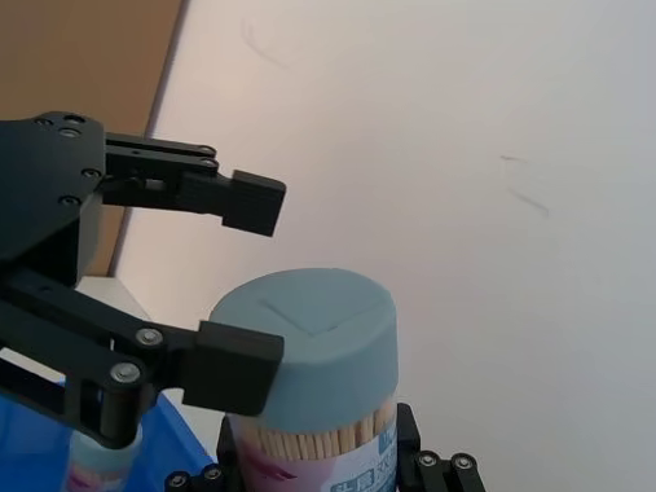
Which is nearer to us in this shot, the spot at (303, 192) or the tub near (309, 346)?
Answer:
Of the spot at (303, 192) and the tub near (309, 346), the lower depth value goes to the tub near (309, 346).
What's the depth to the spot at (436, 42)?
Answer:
The spot at (436, 42) is at a depth of 437 mm.
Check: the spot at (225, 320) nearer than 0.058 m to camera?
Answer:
No.
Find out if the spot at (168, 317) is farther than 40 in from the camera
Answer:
No.
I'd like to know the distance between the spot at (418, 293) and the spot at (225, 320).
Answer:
The direct distance between the spot at (418, 293) and the spot at (225, 320) works out to 319 mm.
